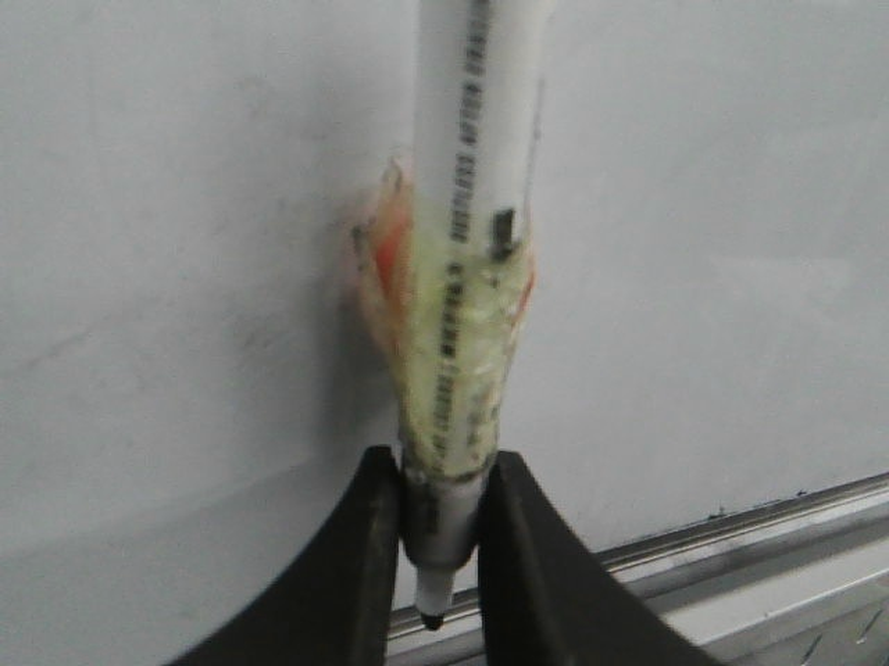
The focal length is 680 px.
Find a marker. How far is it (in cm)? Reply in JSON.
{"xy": [470, 260], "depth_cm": 8.3}
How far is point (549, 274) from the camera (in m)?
0.13
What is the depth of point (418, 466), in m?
0.10
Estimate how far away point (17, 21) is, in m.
0.08
